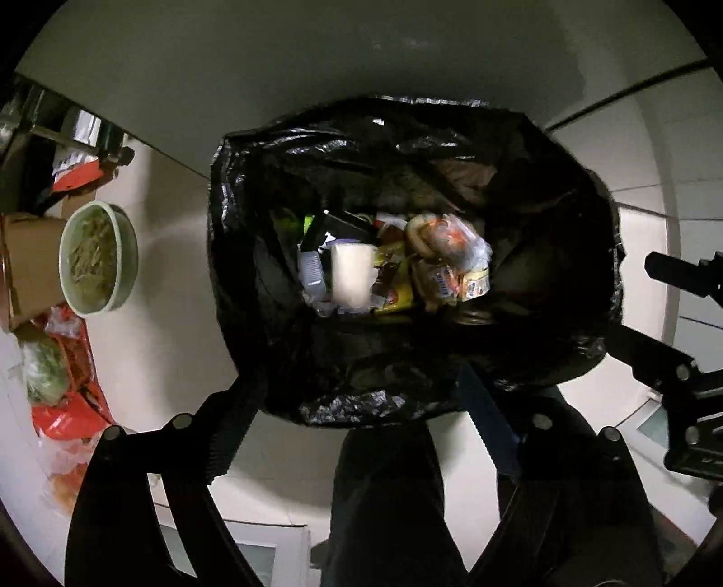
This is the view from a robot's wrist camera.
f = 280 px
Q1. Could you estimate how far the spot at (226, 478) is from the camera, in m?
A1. About 0.586 m.

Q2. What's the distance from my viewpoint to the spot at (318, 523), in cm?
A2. Its depth is about 64.2 cm.

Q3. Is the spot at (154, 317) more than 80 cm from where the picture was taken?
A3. no

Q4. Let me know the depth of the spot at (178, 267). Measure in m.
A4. 0.538 m from the camera.

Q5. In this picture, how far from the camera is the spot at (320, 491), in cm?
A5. 61.8 cm, roughly.

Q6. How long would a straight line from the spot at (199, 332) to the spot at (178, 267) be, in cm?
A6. Somewhere around 15.9 cm.

